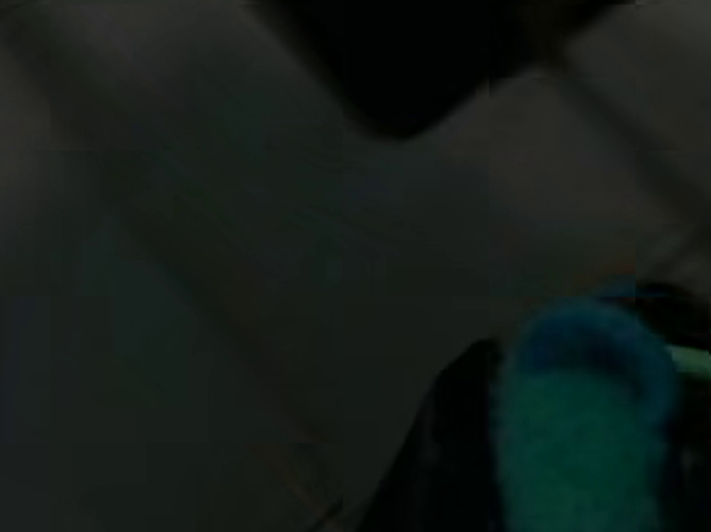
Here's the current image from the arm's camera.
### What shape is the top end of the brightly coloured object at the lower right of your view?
It is rounded, like a curved arch.

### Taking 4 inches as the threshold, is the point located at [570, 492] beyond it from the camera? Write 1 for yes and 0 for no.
0

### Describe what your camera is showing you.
The picture is very dark and blurry, with a soft-looking teal object with a blue rounded top at the lower right, black shapes beside it, another black shape with a rounded corner at the top, and a dull grey surface crossed by darker diagonal bands.

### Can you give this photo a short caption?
A dim view of a fuzzy teal and blue object above a dark tiled-looking surface.

